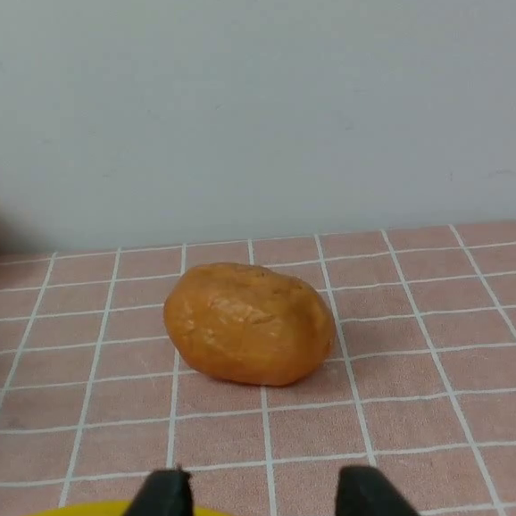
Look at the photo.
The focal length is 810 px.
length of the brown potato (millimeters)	84
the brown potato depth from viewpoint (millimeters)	367
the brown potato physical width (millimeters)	55
